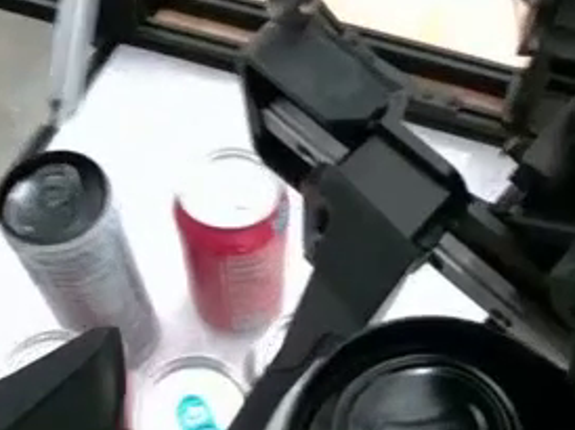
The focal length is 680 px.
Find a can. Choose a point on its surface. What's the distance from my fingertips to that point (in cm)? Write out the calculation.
Where the fingertips would meet: pixel (346, 366), depth ≈ 10.9 cm
Can: pixel (233, 196), depth ≈ 35.8 cm
Forward = object depth - fingertip depth = 35.8 - 10.9 = 24.9 cm
Right of the fingertips ≈ -3.5 cm
Down from the fingertips ≈ -4.7 cm
Straight-line distance = √(forward² + right² + down²) = √(24.9² + (-3.5)² + (-4.7)²) = 25.6 cm
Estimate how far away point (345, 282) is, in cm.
13.9
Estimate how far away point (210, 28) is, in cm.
59.4
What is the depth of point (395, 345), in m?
0.107
